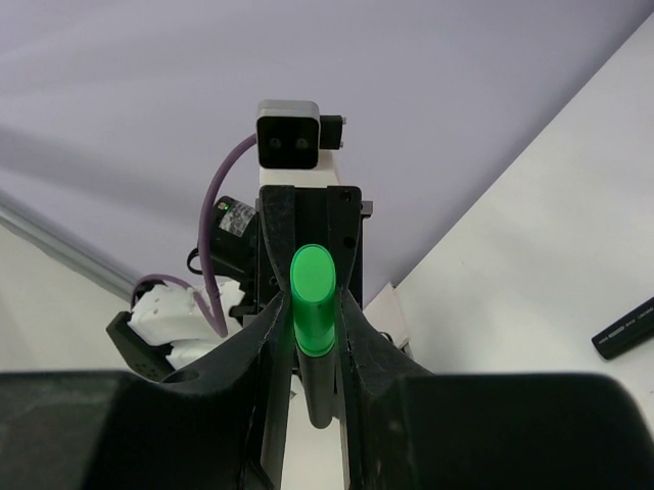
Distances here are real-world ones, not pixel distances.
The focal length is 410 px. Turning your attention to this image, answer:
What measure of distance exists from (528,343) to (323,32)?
498 mm

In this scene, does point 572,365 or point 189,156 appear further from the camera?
point 189,156

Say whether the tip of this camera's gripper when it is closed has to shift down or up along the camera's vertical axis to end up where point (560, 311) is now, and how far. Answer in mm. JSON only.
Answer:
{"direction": "down", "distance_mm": 44}

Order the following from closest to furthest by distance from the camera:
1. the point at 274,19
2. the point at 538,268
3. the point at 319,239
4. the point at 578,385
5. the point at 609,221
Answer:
the point at 578,385, the point at 319,239, the point at 609,221, the point at 538,268, the point at 274,19

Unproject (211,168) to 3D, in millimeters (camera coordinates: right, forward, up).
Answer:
(-193, 660, 129)

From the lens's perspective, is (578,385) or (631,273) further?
(631,273)

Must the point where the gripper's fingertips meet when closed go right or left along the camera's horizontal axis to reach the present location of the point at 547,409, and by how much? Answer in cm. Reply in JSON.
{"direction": "right", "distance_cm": 2.2}

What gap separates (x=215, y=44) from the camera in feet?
1.919

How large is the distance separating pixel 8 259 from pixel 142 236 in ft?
0.784

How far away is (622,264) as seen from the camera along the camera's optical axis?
366 millimetres

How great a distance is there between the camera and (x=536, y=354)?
38.8 cm

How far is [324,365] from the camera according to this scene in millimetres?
164

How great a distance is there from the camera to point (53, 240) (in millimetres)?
686

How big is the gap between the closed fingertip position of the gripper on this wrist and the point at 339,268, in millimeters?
80

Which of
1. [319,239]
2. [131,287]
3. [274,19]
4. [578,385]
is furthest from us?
[131,287]

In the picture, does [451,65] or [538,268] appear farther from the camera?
[451,65]

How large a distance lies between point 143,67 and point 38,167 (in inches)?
9.73

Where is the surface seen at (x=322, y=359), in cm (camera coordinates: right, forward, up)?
(-0.3, 16.0, -4.4)

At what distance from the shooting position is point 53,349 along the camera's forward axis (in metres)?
0.776

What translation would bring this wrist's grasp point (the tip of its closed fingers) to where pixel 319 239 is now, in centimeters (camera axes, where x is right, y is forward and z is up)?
(-0.1, 10.0, 2.4)

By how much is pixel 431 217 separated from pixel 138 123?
0.506 meters

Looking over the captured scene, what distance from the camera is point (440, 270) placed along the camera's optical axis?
0.632 m

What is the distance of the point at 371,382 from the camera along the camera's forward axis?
68 millimetres

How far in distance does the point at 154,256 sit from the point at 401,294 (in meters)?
0.442

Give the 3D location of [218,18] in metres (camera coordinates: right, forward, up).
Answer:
(-0.158, 0.572, 0.328)

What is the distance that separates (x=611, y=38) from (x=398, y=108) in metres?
0.331

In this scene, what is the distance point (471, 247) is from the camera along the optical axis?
595 millimetres
